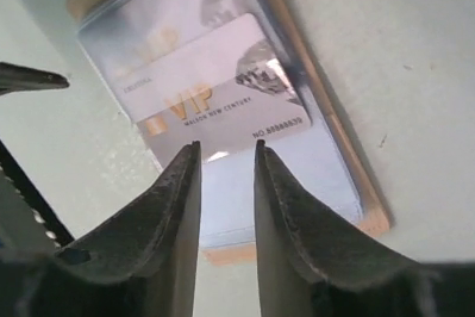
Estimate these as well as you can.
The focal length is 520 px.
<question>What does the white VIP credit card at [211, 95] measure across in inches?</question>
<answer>About 2.1 inches</answer>
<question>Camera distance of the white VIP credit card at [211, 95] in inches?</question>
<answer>About 8.9 inches</answer>
